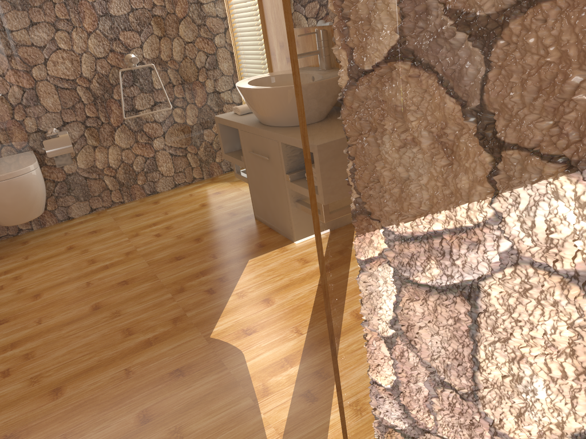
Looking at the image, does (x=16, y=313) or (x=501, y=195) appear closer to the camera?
(x=501, y=195)

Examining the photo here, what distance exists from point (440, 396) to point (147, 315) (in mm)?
1799

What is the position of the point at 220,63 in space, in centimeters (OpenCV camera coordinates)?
(-52, -110, 360)

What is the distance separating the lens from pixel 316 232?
65 centimetres

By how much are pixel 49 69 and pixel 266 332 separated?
88.5 inches

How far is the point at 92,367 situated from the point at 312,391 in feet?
2.77

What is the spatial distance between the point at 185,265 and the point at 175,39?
170cm

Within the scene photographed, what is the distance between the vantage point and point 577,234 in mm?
330

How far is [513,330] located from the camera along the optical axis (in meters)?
0.41

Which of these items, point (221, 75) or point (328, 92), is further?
point (221, 75)

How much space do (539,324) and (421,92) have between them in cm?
20

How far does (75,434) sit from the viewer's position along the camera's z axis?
5.11ft

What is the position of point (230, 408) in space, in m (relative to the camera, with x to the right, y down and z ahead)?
(-0.19, 0.58, 1.56)

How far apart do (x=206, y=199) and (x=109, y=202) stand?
0.68 metres

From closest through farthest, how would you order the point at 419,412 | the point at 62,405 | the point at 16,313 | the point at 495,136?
the point at 495,136 < the point at 419,412 < the point at 62,405 < the point at 16,313

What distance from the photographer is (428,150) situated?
0.43 metres

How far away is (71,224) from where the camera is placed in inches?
130

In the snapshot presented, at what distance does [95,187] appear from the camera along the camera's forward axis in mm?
3402

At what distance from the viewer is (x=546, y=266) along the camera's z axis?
36cm

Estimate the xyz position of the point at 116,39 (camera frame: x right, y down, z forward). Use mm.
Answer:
(-1120, -1141, 3219)

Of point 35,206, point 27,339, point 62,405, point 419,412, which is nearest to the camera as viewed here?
point 419,412

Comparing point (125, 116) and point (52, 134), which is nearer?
point (52, 134)

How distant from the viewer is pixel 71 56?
312 cm
